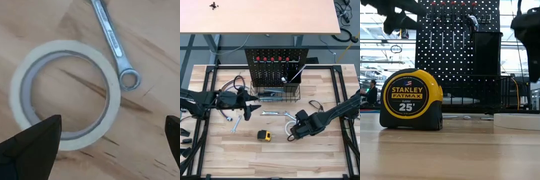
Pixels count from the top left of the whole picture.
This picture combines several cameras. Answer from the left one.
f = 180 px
claw tip to the white tape roll at (66,95) distance ... 3.2 inches
